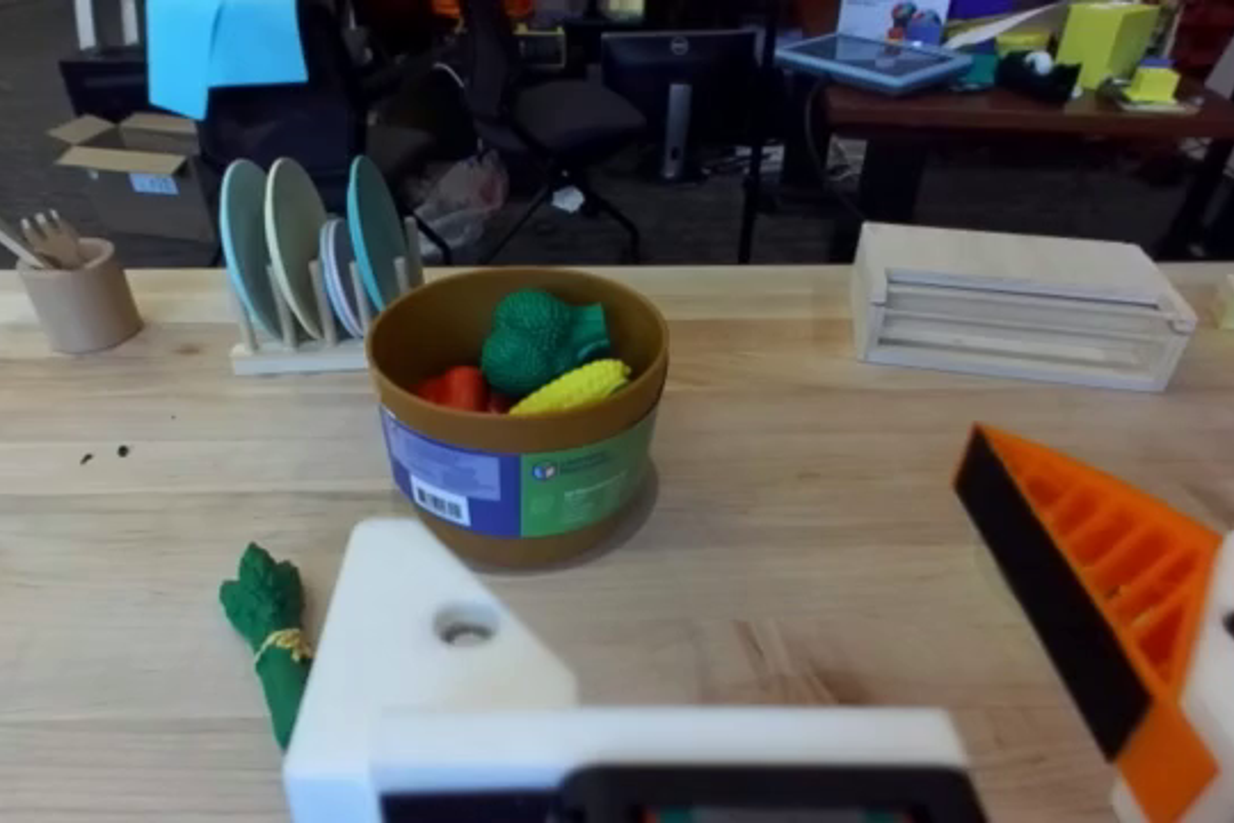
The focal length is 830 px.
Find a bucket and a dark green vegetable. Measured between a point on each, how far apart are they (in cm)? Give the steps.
Bucket: at (519, 467), depth ≈ 34.8 cm
Dark green vegetable: at (268, 629), depth ≈ 34.4 cm
Difference across the image ≈ 12.3 cm
Depth difference = 34.8 − 34.4 = 0.4 cm
Total distance = √(difference across the image² + depth difference²) = √(12.3² + 0.4²) = 12.3 cm
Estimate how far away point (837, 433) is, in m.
0.486
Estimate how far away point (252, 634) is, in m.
0.351
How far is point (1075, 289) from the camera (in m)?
0.523
